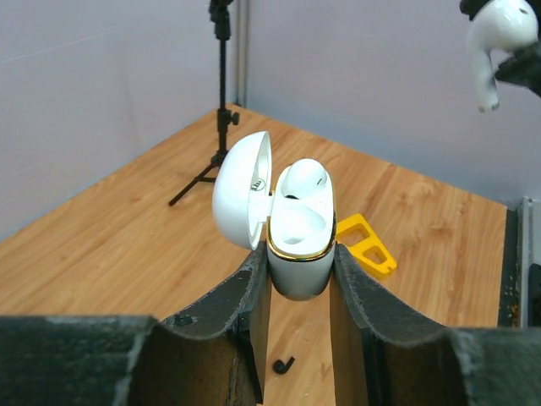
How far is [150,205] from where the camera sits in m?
0.65

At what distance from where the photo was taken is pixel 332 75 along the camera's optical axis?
825mm

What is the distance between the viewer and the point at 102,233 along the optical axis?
0.60 meters

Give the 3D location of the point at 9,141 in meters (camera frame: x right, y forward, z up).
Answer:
(-0.356, 0.534, 0.084)

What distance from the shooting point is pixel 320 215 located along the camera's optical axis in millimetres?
120

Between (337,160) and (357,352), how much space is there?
0.75m

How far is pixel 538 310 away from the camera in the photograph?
0.52m

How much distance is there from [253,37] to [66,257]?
625 millimetres

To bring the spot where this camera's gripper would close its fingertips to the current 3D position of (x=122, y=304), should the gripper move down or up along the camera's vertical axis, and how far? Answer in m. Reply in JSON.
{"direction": "down", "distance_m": 0.118}

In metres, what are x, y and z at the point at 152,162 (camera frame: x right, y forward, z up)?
(-0.230, 0.744, 0.079)

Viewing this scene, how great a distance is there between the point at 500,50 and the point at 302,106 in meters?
0.83

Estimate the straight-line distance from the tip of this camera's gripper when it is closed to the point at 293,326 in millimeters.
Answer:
380

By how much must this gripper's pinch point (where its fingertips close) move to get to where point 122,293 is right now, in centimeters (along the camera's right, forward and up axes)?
(-21.6, 37.2, -10.5)

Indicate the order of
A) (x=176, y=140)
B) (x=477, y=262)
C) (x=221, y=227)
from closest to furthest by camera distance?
(x=221, y=227), (x=477, y=262), (x=176, y=140)

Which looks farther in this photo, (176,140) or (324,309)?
(176,140)

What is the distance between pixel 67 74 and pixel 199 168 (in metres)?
0.27

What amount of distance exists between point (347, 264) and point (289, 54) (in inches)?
32.39

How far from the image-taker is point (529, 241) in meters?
0.65

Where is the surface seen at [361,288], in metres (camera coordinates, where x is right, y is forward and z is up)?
(0.024, 0.095, -0.023)

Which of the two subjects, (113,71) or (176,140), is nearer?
(113,71)

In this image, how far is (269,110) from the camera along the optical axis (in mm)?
970

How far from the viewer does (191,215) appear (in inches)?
25.31

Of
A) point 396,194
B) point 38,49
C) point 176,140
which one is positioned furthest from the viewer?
point 176,140

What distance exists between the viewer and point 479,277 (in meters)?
0.58

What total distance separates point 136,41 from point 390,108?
52.1cm

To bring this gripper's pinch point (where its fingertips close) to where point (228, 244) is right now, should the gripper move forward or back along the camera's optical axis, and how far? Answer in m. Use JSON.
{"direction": "forward", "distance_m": 0.450}

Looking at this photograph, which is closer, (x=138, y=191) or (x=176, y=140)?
(x=138, y=191)
